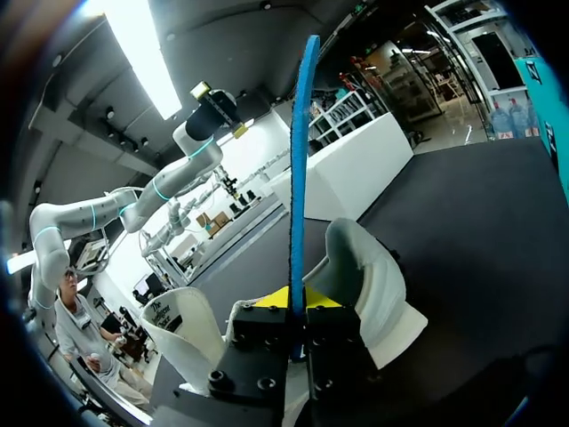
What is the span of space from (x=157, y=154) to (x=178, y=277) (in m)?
3.74

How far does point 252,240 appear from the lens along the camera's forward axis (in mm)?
842

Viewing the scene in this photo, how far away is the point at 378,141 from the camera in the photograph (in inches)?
14.85

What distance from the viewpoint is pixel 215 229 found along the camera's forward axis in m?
4.08

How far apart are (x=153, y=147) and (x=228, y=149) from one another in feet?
6.45

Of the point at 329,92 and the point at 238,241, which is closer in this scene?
the point at 238,241

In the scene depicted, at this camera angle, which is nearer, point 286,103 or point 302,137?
point 302,137

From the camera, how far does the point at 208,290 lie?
0.62m

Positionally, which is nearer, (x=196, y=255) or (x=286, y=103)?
(x=196, y=255)

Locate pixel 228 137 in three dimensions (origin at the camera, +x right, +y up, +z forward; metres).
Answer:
(-1.762, 2.080, 4.223)

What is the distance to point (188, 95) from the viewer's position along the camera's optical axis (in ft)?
8.52

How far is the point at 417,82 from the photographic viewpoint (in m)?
3.23

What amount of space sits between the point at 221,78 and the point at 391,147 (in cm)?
407.7

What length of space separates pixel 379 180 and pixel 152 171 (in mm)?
4872

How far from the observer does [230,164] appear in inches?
170.94

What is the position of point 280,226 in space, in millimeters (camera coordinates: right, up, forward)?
(-67, -29, 716)

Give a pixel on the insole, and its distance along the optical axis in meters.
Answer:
(300, 160), 0.087 meters

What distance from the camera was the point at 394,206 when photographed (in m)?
0.32
